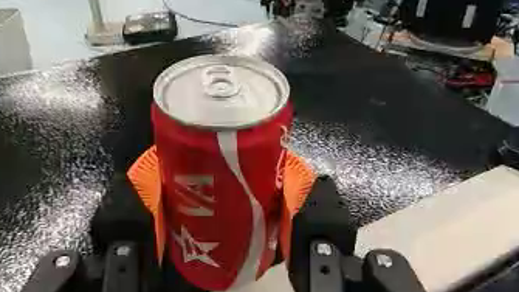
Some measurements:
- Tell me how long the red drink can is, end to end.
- 11.2cm.
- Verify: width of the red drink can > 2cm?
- Yes.
